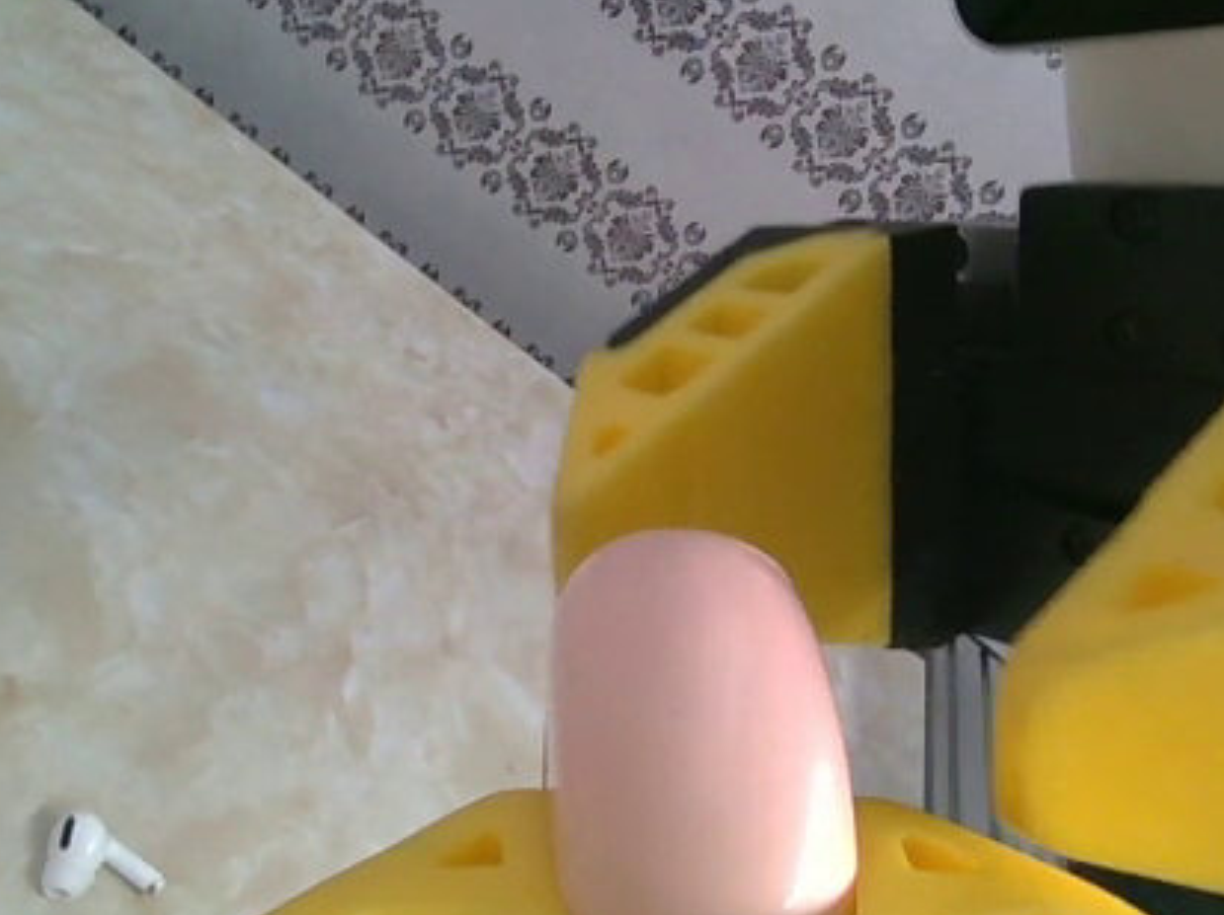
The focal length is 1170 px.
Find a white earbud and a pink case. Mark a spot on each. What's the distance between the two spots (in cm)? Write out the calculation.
White earbud: at (96, 851), depth ≈ 31.9 cm
Pink case: at (683, 795), depth ≈ 7.2 cm
Gap across the image ≈ 18.7 cm
Depth gap = 31.9 - 7.2 = 24.7 cm
Straight-line distance = √(gap across the image² + depth gap²) = √(18.7² + 24.7²) = 31.0 cm
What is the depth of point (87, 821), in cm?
31.9
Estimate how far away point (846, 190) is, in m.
0.684
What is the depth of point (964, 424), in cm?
17.1
